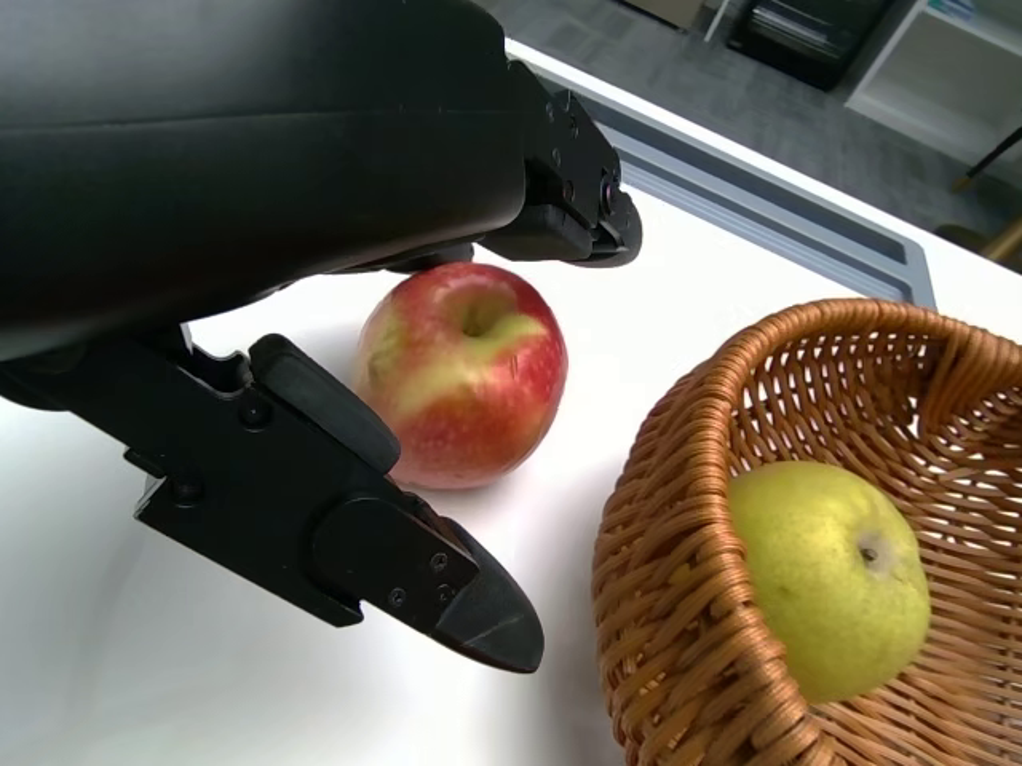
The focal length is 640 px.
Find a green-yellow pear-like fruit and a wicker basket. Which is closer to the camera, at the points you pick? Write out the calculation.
Green-yellow pear-like fruit: at (835, 567), depth ≈ 15.2 cm
Wicker basket: at (903, 394), depth ≈ 21.3 cm
Comparison: 15.2 < 21.3
Answer: green-yellow pear-like fruit
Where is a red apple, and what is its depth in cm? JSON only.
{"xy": [463, 355], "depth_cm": 16.4}
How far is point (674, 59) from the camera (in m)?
2.276
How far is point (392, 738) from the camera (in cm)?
15.6
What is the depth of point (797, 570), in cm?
15.2
